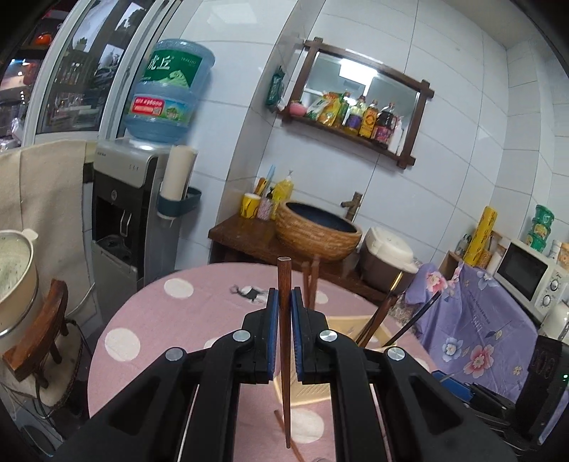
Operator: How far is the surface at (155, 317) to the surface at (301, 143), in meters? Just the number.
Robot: 1.038
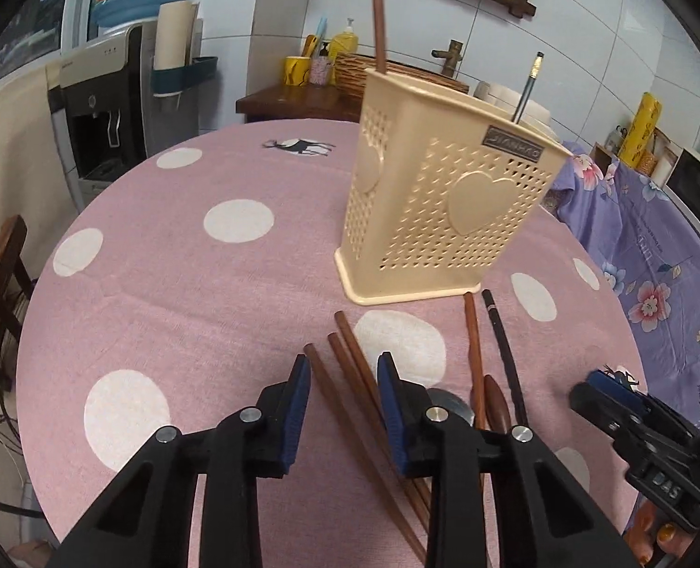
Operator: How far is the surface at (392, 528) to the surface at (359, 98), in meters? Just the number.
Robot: 0.783
